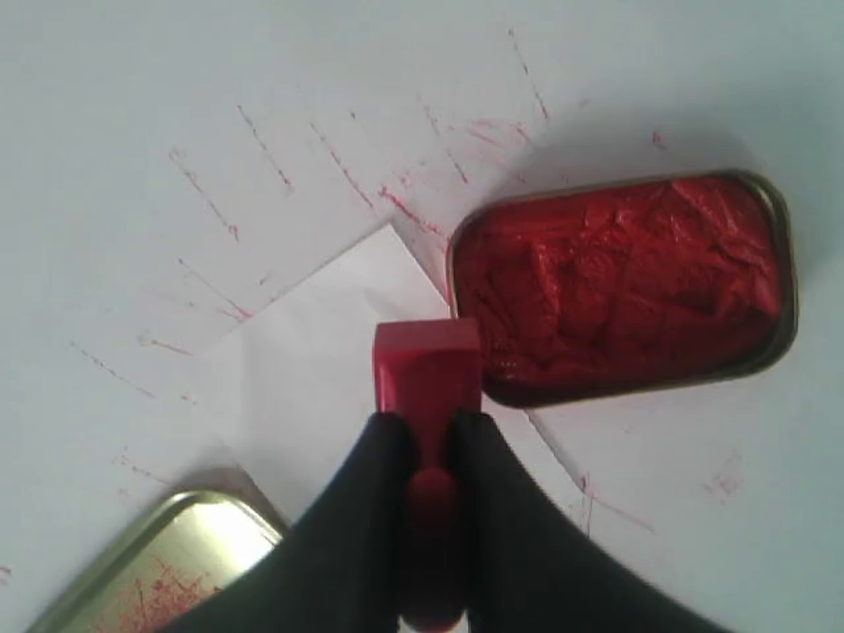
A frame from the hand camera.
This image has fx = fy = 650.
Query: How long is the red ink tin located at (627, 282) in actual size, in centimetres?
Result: about 13.3 cm
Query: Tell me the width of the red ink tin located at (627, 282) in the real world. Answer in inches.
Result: about 3.2 in
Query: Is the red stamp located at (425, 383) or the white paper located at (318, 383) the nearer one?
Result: the red stamp
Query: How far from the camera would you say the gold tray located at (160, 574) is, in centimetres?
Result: about 26.7 cm
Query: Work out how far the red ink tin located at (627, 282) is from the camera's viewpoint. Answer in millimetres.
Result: about 263 mm
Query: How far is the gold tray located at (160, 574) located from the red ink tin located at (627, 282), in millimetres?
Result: about 224 mm
